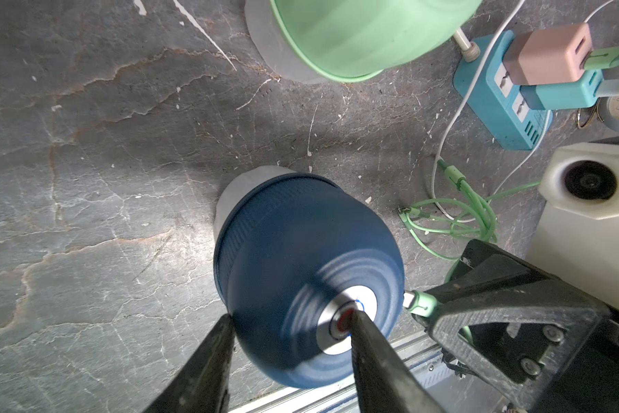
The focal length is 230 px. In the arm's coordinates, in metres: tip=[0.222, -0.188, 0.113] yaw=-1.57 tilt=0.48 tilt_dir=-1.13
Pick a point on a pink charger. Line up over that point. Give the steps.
Pink charger: at (545, 56)
Spot straight below the gripper: (293, 327)
Offset right in the picture ≈ 0.255 m
Offset up in the picture ≈ 0.129 m
Picture right, in the arm's axes = (cos(yaw), sin(yaw)) = (cos(-1.57), sin(-1.57)) = (0.001, -1.000)
Picture up, in the arm's axes = (-sin(yaw), cos(yaw)) = (1.000, 0.001)
Move = offset right · picture right + offset up · picture up = 0.255 · (0.001, -1.000) + 0.129 · (1.000, 0.001) = (0.129, -0.255) m
Target = tip + move = (0.222, -0.188) + (0.129, -0.255) = (0.351, -0.443) m
Distance to move = √(0.129² + (-0.255)²) = 0.286 m
Lined up before moving (within 0.02 m)? 0.286 ≥ 0.02, so no
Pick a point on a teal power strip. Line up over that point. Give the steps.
Teal power strip: at (515, 124)
Spot straight below the gripper: (293, 327)
Offset right in the picture ≈ 0.308 m
Offset up in the picture ≈ 0.078 m
Picture right, in the arm's axes = (cos(yaw), sin(yaw)) = (cos(-1.57), sin(-1.57)) = (0.001, -1.000)
Picture up, in the arm's axes = (-sin(yaw), cos(yaw)) = (1.000, 0.001)
Move = offset right · picture right + offset up · picture up = 0.308 · (0.001, -1.000) + 0.078 · (1.000, 0.001) = (0.078, -0.308) m
Target = tip + move = (0.222, -0.188) + (0.078, -0.308) = (0.300, -0.496) m
Distance to move = √(0.078² + (-0.308)²) = 0.318 m
Lined up before moving (within 0.02 m)? 0.318 ≥ 0.02, so no
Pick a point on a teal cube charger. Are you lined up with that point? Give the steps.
Teal cube charger: at (561, 93)
Spot straight below the gripper: (293, 327)
Offset right in the picture ≈ 0.304 m
Offset up in the picture ≈ 0.104 m
Picture right, in the arm's axes = (cos(yaw), sin(yaw)) = (cos(-1.57), sin(-1.57)) = (0.001, -1.000)
Picture up, in the arm's axes = (-sin(yaw), cos(yaw)) = (1.000, 0.001)
Move = offset right · picture right + offset up · picture up = 0.304 · (0.001, -1.000) + 0.104 · (1.000, 0.001) = (0.104, -0.304) m
Target = tip + move = (0.222, -0.188) + (0.104, -0.304) = (0.326, -0.492) m
Distance to move = √(0.104² + (-0.304)²) = 0.321 m
Lined up (within 0.02 m)? 0.321 ≥ 0.02, so no
